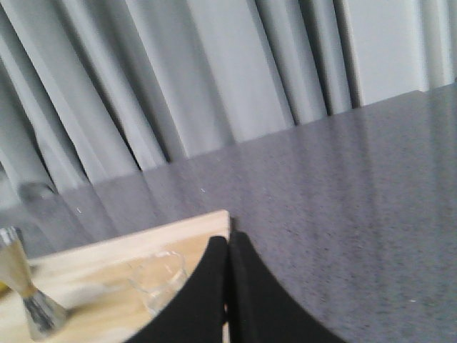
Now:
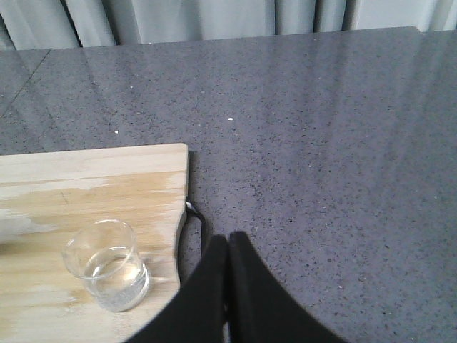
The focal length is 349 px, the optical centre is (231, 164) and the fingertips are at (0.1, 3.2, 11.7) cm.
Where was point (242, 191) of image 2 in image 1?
[280, 236]
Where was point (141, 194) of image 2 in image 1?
[192, 250]
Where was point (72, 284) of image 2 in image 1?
[138, 323]
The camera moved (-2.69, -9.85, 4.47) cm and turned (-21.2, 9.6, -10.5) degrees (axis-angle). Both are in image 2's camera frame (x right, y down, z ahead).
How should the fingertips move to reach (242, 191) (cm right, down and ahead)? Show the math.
Same point in image 1: (280, 236)
Lens distortion: small
Without the rotation = (280, 236) rotated by (21.2, -9.6, 10.5) degrees = (219, 108)
Parallax in y = 108 − 191 = -83 px
Pixels from centre = 108 − 164 = -56 px
Depth = (focal length × move down − pixels from centre × move ahead) ÷ parallax = (349 × (-9.85) − (-56) × 4.47) ÷ (-83) = (-3437.65 − (-250.32)) ÷ (-83) = -3187.33 ÷ (-83) = 38.4 cm
Right of the camera = (x − centre x) × depth ÷ focal length = (242 − 231) × 38.4 ÷ 349 = 1.2 cm
Down from the camera = (y − centre y) × depth ÷ focal length = (191 − 164) × 38.4 ÷ 349 = 3.0 cm
Offset = (right, down, depth) − fingertips = (1.2, 3.0, 38.4) − (0.1, 3.2, 11.7) = (1.1, -0.2, 26.7) cm
Is that point where the fingertips would close? no
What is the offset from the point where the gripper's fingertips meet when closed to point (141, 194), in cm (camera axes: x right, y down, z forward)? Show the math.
Same point in image 1: (192, 250)
Lens distortion: small
Without the rotation = (192, 250) rotated by (21.2, -9.6, 10.5) degrees = (128, 106)
Parallax in y = 106 − 194 = -88 px
Pixels from centre = 106 − 164 = -58 px
Depth = (focal length × move down − pixels from centre × move ahead) ÷ parallax = (349 × (-9.85) − (-58) × 4.47) ÷ (-88) = (-3437.65 − (-259.26)) ÷ (-88) = -3178.39 ÷ (-88) = 36.1 cm
Right of the camera = (x − centre x) × depth ÷ focal length = (141 − 231) × 36.1 ÷ 349 = -9.3 cm
Down from the camera = (y − centre y) × depth ÷ focal length = (194 − 164) × 36.1 ÷ 349 = 3.1 cm
Offset = (right, down, depth) − fingertips = (-9.3, 3.1, 36.1) − (0.1, 3.2, 11.7) = (-9.4, -0.1, 24.4) cm
Is that point where the fingertips would close? no
